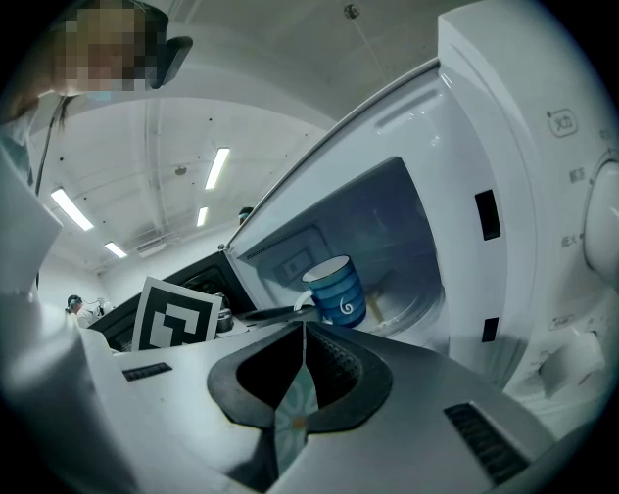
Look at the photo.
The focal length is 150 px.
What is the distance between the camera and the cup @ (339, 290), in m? 0.17
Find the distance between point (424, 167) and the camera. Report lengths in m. 0.05
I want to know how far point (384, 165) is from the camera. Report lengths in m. 0.07
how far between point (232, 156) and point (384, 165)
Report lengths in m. 4.18
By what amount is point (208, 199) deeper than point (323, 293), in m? 3.88
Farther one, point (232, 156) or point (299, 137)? point (299, 137)
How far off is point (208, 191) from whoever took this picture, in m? 3.72
